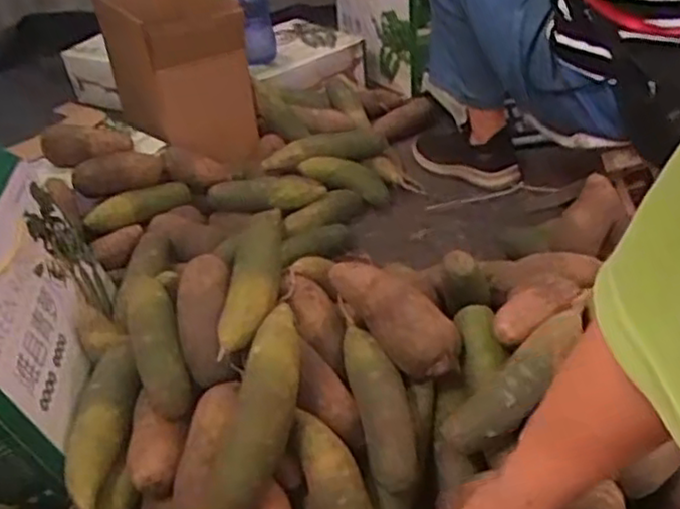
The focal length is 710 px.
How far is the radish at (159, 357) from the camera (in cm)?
79.8
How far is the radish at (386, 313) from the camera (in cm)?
79.0
